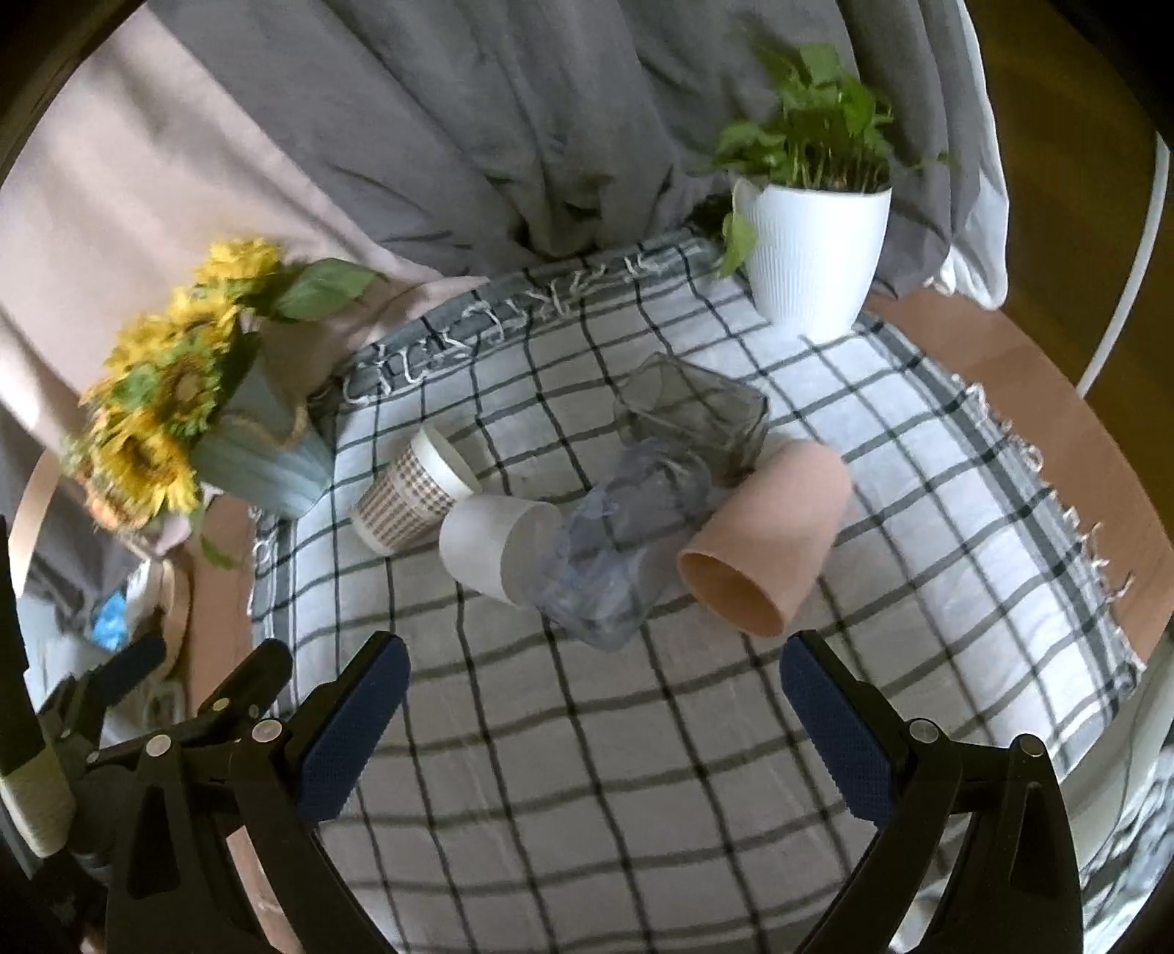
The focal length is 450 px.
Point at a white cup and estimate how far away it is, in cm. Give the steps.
Position in the image: (500, 551)
Opposite edges: (478, 592), (513, 496)
Apparent size = √((513 − 478)² + (592 − 496)²) = 102 px
Actual size ≈ 6.2 cm
Depth = focal length × actual size ÷ apparent size = 450 × 6.2 ÷ 102 = 27.4 cm
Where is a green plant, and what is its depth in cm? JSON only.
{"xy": [808, 243], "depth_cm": 27.3}
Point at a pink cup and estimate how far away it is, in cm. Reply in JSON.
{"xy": [771, 544], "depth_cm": 21.1}
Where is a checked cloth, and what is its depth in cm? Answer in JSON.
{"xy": [588, 771], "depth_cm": 23.4}
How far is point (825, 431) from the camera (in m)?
0.310
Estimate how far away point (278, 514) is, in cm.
39.9
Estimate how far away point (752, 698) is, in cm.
23.4
